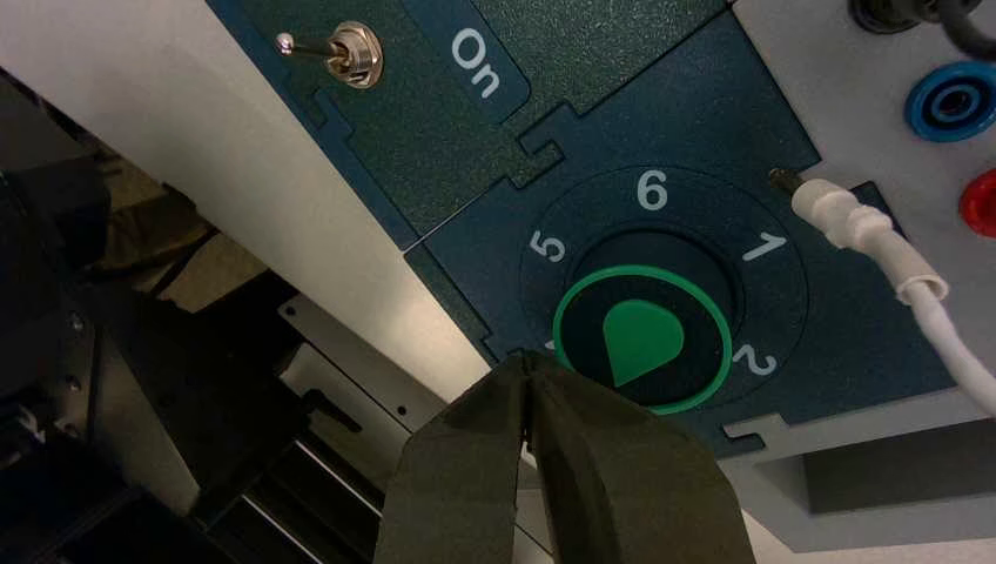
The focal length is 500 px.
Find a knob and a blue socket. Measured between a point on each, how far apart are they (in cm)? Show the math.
Knob: pixel (641, 342), depth ≈ 11.7 cm
Blue socket: pixel (950, 102), depth ≈ 9.1 cm
Gap across the image ≈ 6.7 cm
Depth gap = 11.7 - 9.1 = 2.6 cm
Straight-line distance = √(gap across the image² + depth gap²) = √(6.7² + 2.6²) = 7.2 cm
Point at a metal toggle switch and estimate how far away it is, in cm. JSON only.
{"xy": [351, 56], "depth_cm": 12.8}
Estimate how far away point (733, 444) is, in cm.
14.3
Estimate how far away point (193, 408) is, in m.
0.286
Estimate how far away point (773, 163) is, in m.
0.106
